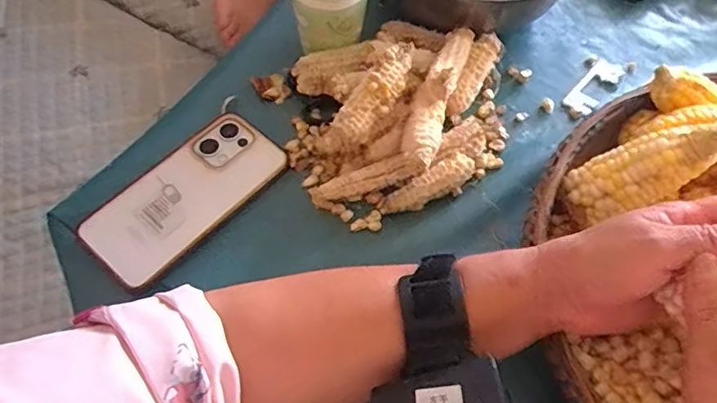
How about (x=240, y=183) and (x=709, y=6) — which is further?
(x=709, y=6)

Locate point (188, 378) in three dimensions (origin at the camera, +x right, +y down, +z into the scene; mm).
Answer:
(-85, 88, 263)

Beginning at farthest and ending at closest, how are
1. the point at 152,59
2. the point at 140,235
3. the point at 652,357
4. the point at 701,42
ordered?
the point at 152,59 > the point at 701,42 > the point at 140,235 > the point at 652,357

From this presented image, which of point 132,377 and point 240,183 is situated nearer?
point 132,377

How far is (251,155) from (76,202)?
14.0 cm

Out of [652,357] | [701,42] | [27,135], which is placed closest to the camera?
[652,357]

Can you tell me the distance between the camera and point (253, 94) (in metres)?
0.468

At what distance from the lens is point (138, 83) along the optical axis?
0.814 meters

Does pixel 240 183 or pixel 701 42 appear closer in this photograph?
pixel 240 183

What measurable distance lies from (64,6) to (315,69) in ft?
2.344

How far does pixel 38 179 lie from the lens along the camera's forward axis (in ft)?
2.408

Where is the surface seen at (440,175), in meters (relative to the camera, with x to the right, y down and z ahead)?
(0.063, -0.020, 0.407)

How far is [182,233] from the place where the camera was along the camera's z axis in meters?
0.400

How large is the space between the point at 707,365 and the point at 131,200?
15.12 inches

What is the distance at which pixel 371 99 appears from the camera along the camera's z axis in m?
0.400

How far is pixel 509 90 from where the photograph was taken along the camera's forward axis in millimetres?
487

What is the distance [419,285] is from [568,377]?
0.107 m

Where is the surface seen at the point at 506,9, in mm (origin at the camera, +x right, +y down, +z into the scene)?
(135, -176, 484)

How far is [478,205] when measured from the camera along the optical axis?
423mm

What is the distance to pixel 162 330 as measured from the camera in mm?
275

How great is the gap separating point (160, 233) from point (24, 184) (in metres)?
0.454

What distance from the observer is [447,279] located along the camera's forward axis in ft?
0.963

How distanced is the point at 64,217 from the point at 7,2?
70.8cm
